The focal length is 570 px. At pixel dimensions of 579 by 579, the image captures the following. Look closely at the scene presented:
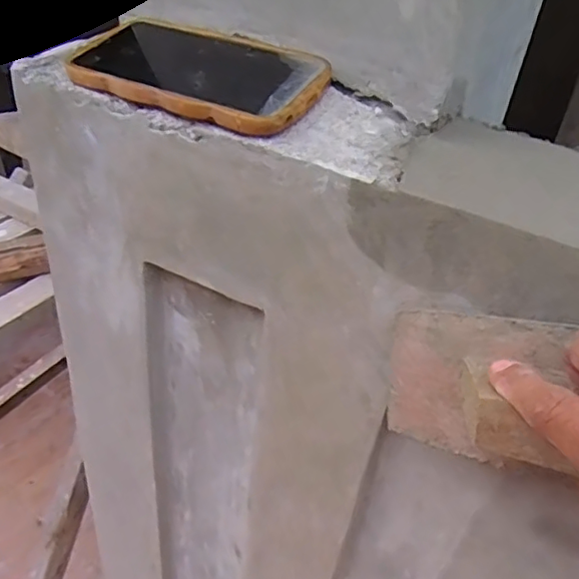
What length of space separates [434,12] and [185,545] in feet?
1.904

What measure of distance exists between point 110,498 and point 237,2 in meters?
0.518

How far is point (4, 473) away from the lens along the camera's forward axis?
2.007 metres

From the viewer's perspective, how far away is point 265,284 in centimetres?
36.0

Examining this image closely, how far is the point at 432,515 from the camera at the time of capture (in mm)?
425

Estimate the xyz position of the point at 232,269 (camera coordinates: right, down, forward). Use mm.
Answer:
(-36, -12, 366)

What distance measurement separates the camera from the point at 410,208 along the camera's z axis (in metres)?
0.288

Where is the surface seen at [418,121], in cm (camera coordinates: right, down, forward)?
(7.8, -10.1, 34.4)

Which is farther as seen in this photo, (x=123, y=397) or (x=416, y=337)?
(x=123, y=397)

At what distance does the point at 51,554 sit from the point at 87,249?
0.800 m

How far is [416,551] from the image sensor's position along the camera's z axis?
448mm

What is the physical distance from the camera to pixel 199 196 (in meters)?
0.346

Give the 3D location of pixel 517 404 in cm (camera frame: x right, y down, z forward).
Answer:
(9.9, 5.0, 24.9)

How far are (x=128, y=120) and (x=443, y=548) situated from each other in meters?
0.377

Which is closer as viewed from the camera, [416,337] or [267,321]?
[416,337]

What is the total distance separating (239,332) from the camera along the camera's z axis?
0.418 metres

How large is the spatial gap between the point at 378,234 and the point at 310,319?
79mm

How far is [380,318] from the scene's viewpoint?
1.088 ft

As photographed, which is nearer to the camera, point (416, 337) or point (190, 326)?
point (416, 337)

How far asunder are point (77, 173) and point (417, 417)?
0.900ft

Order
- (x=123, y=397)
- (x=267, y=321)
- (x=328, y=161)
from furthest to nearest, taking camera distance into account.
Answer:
(x=123, y=397) > (x=267, y=321) > (x=328, y=161)

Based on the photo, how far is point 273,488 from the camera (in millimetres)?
473

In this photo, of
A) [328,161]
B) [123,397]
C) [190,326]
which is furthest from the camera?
[123,397]
